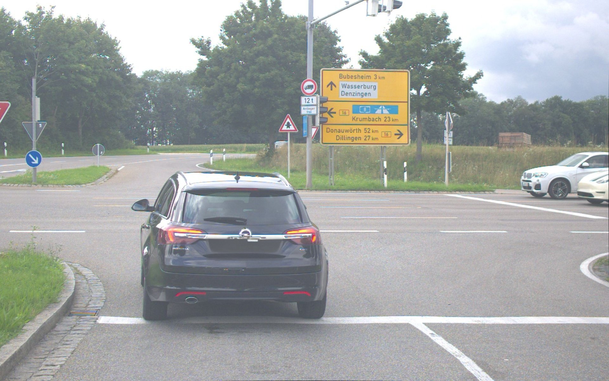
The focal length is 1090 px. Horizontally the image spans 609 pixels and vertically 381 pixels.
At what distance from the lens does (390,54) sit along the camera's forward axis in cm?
5718

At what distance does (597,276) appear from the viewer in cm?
1615

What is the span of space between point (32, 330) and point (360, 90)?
104 feet

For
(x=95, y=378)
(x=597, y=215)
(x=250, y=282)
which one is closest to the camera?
(x=95, y=378)

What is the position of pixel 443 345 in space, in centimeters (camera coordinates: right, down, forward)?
(124, 138, 953)

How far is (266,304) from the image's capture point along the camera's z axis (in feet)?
32.1

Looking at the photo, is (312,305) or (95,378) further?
(312,305)

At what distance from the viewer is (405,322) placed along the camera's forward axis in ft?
36.3

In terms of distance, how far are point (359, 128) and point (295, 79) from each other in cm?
2866

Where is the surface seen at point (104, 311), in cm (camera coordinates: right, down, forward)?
(-205, 129, 1130)

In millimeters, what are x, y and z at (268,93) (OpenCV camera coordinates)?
(-2102, -5767, 67659)

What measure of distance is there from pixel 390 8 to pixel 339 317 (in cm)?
2125

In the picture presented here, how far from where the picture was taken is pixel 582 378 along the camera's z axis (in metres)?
8.23

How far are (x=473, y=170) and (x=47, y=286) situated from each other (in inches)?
1776

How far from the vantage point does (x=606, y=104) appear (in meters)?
17.1

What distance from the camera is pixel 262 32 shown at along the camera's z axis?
6932 centimetres

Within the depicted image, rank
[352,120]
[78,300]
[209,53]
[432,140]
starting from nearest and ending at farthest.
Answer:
[78,300] → [352,120] → [432,140] → [209,53]

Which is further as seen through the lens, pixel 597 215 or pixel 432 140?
pixel 432 140

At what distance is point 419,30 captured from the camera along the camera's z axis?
57.2 metres

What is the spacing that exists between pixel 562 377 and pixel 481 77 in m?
51.3

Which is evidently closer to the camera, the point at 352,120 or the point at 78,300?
the point at 78,300

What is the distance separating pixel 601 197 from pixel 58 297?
2524 centimetres

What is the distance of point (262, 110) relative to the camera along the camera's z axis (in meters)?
67.9
